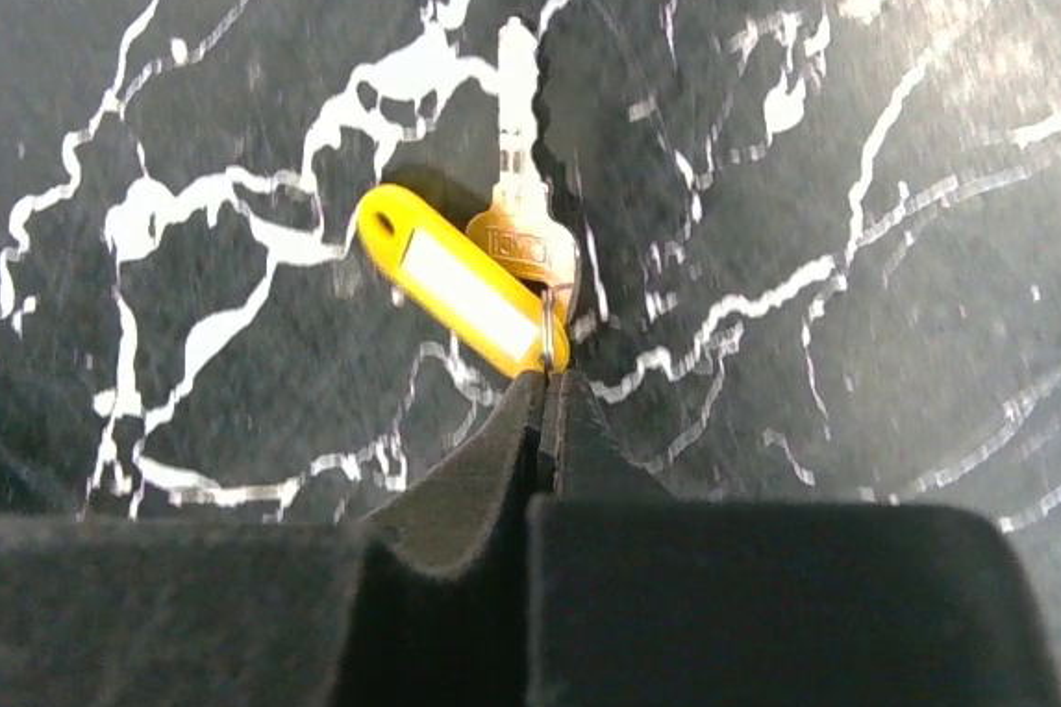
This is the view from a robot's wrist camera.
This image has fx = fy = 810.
- the brass key at x=515, y=230 camera depth: 150 mm
- approx. length of the yellow tag at x=423, y=252: 44 mm
- the yellow tag at x=423, y=252 distance from lens: 147 mm
